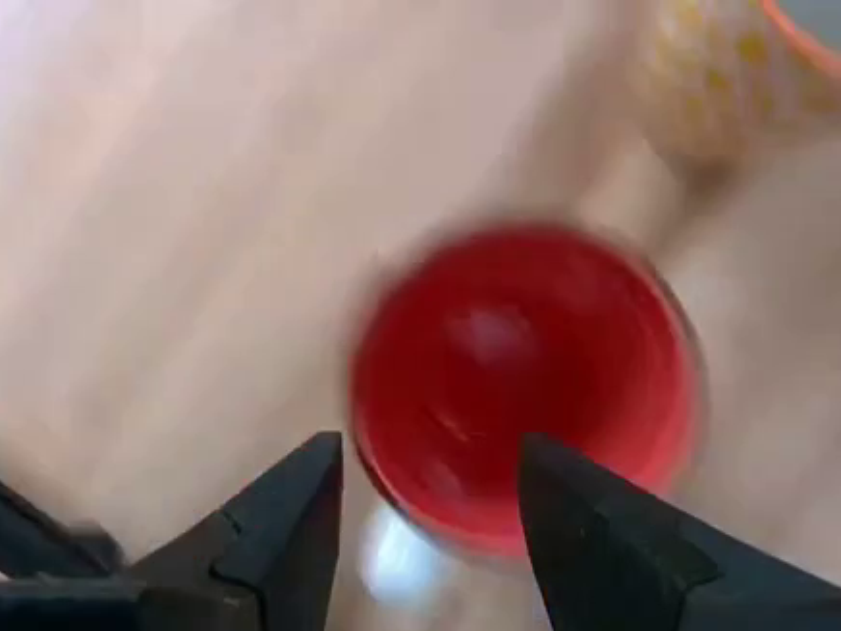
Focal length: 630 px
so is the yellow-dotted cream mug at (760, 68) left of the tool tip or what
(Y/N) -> N
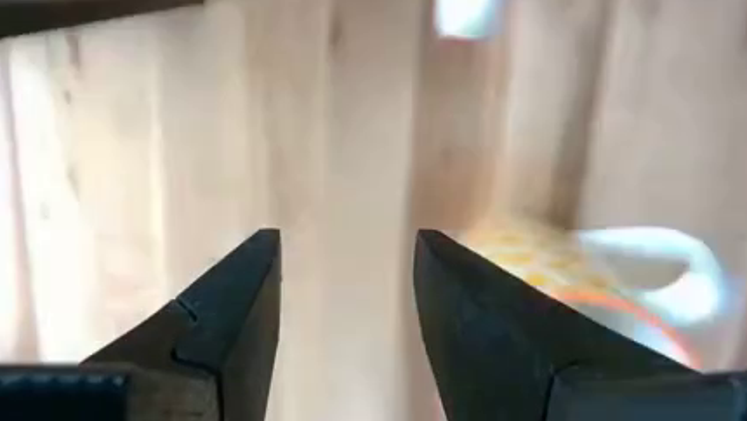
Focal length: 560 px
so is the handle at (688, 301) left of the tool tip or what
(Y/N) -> N
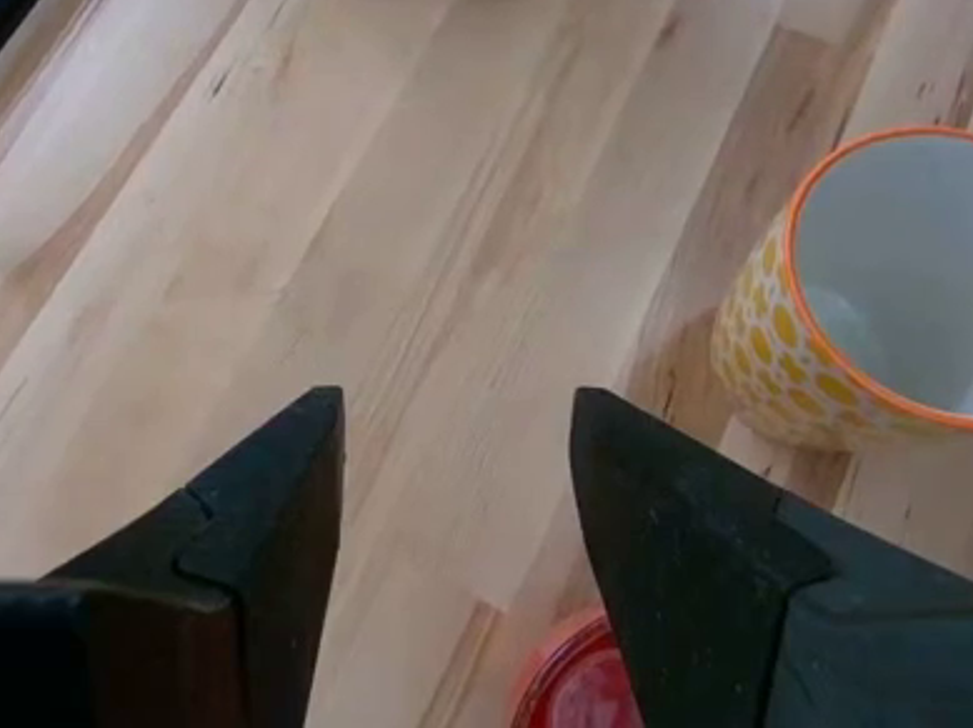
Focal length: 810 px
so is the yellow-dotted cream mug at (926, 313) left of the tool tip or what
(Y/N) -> N
